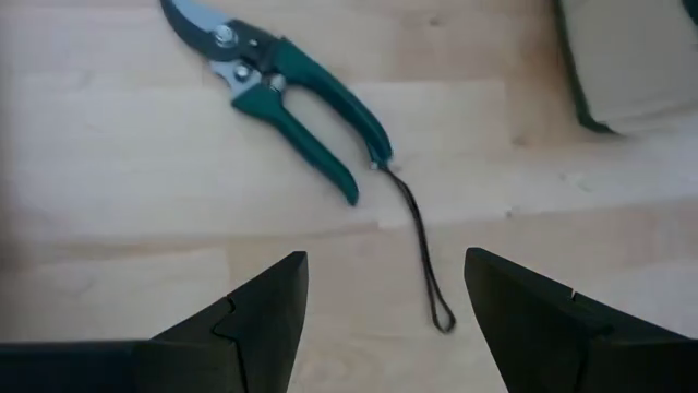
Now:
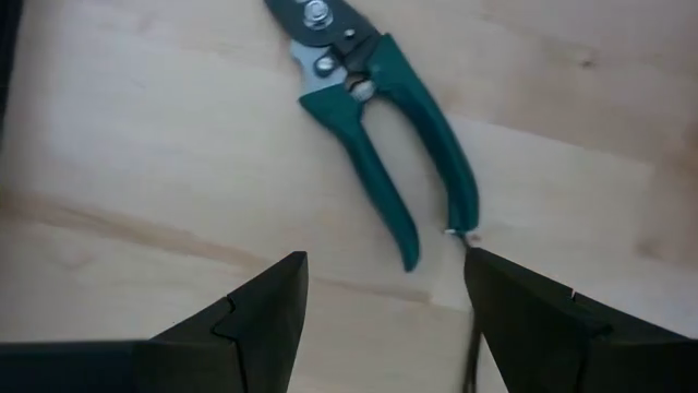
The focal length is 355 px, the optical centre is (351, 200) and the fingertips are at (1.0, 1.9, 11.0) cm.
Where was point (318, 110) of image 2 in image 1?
[249, 107]
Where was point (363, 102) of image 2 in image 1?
[281, 91]
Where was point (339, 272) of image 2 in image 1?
[300, 226]
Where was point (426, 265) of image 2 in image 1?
[366, 199]
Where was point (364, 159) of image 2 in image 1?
[294, 132]
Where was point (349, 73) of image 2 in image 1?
[263, 73]
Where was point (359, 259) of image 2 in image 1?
[313, 211]
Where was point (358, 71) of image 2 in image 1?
[268, 70]
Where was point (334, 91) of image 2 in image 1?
[256, 89]
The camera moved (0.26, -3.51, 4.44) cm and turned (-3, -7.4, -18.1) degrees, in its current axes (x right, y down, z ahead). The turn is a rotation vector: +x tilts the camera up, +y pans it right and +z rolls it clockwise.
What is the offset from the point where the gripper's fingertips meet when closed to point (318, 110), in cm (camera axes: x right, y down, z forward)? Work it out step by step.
Same point in image 1: (249, 107)
Lens distortion: small
With the camera's turn undone = (249, 107) rotated by (3, 7.4, 18.1) degrees = (331, 69)
Shift in y = 69 - 110 = -41 px
Pixels from centre = 69 - 200 = -131 px
Depth = (focal length · move down - pixels from centre · move ahead) / shift = (355 · (-3.51) - (-131) · 4.44) / (-41) = (-1246.05 - (-581.64)) / (-41) = -664.41 / (-41) = 16.2 cm
Right of the camera = (x - centre x) · depth / focal length = (318 - 351) · 16.2 / 355 = -1.5 cm
Down from the camera = (y - centre y) · depth / focal length = (110 - 200) · 16.2 / 355 = -4.1 cm
From the fingertips = (right, down, depth) - fingertips = (-1.5, -4.1, 16.2) - (1.0, 1.9, 11.0) = (-2.5, -6.0, 5.2) cm
Between the fingers? no
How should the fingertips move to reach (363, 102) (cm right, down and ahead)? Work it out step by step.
Same point in image 1: (281, 91)
Lens distortion: small
With the camera's turn undone = (281, 91) rotated by (3, 7.4, 18.1) degrees = (366, 62)
Shift in y = 62 - 102 = -40 px
Pixels from centre = 62 - 200 = -138 px
Depth = (focal length · move down - pixels from centre · move ahead) / shift = (355 · (-3.51) - (-138) · 4.44) / (-40) = (-1246.05 - (-612.72)) / (-40) = -633.33 / (-40) = 15.8 cm
Right of the camera = (x - centre x) · depth / focal length = (363 - 351) · 15.8 / 355 = 0.5 cm
Down from the camera = (y - centre y) · depth / focal length = (102 - 200) · 15.8 / 355 = -4.4 cm
From the fingertips = (right, down, depth) - fingertips = (0.5, -4.4, 15.8) - (1.0, 1.9, 11.0) = (-0.5, -6.3, 4.8) cm
Between the fingers? no
